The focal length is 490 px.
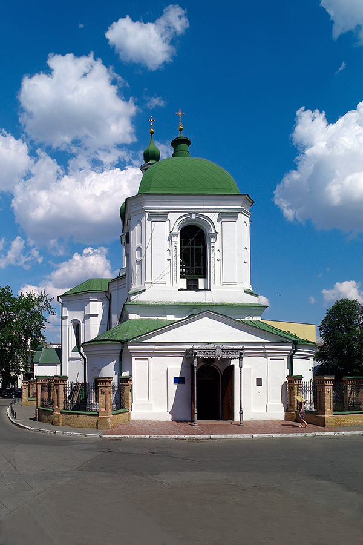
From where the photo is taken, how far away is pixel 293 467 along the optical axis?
1047cm

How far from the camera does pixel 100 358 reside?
20.9m

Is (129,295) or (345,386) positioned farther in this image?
(129,295)

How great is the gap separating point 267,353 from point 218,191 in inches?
366

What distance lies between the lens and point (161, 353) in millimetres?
19812

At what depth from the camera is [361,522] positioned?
21.8 feet

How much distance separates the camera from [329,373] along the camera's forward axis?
46156 mm

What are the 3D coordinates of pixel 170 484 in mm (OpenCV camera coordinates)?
(-199, 3768, 8750)

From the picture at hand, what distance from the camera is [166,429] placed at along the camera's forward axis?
17.0 metres

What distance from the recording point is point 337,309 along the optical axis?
46938 millimetres

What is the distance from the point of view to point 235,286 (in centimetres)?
2459

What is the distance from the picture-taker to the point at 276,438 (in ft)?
51.5

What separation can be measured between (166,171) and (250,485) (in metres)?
19.8

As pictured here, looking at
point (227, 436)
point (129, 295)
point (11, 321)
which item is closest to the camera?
point (227, 436)

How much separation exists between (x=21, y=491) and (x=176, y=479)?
275cm

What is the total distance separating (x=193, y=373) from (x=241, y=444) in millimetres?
5415

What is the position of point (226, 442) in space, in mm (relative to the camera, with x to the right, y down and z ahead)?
(1341, 5069, 14656)

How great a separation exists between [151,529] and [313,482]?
3946 millimetres

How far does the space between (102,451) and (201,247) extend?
14.2 meters

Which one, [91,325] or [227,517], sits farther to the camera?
[91,325]

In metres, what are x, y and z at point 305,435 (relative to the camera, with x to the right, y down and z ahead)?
(4.04, 5.31, 16.09)

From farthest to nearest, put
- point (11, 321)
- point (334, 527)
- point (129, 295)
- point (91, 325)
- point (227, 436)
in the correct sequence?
point (11, 321) > point (91, 325) > point (129, 295) > point (227, 436) > point (334, 527)

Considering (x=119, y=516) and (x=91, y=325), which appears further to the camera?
(x=91, y=325)
